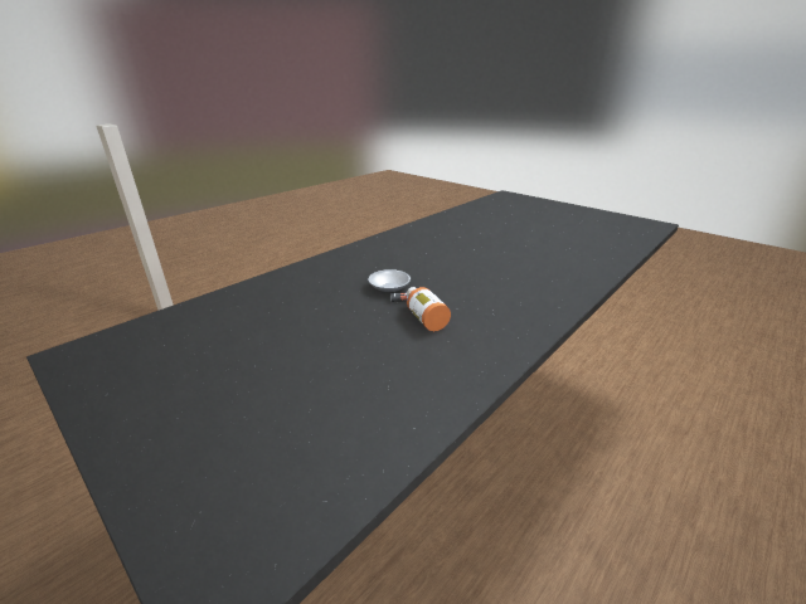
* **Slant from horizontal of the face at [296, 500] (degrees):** 0
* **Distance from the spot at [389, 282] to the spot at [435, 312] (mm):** 271
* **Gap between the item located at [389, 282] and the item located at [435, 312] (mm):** 49
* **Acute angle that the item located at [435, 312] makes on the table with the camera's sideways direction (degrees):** 66
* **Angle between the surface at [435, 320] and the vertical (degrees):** 0
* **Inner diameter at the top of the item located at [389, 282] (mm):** 105
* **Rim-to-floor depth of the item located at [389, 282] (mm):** 26
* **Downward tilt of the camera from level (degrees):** 29
